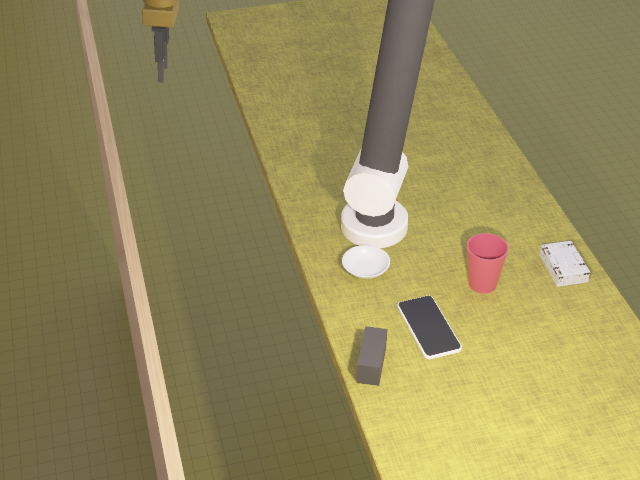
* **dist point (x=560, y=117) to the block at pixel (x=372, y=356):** 2.48 meters.
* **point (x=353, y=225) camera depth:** 2.09 meters.
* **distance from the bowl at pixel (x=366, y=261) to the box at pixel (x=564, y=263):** 0.37 meters.
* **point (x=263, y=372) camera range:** 3.07 meters.
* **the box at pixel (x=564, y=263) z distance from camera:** 2.01 meters.
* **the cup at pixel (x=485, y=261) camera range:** 1.93 meters.
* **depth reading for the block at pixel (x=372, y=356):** 1.81 meters.
